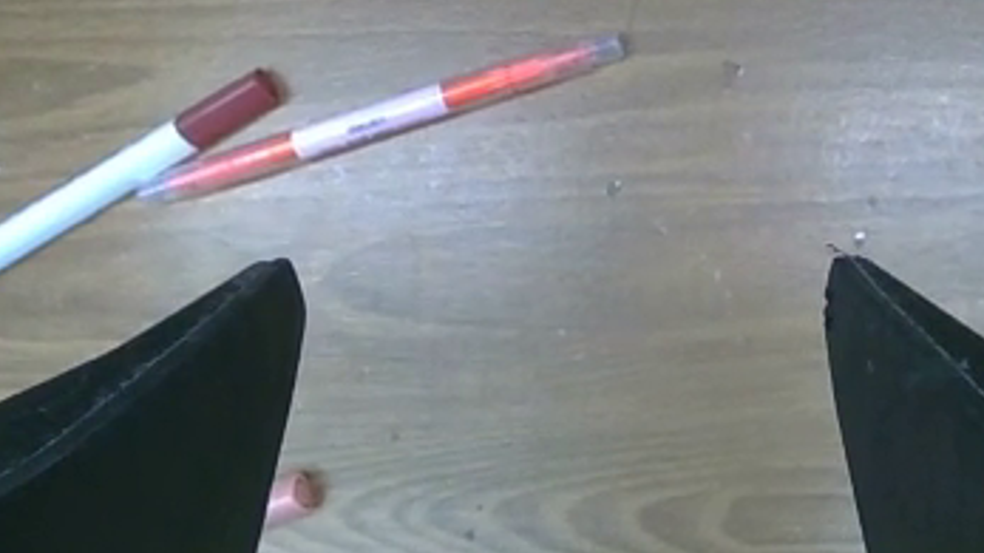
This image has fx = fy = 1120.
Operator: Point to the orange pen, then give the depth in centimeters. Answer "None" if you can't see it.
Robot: (398,112), 33 cm
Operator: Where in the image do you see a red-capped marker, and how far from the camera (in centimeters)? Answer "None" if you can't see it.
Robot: (114,180), 34 cm
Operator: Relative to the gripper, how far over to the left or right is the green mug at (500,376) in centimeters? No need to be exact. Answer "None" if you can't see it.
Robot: None
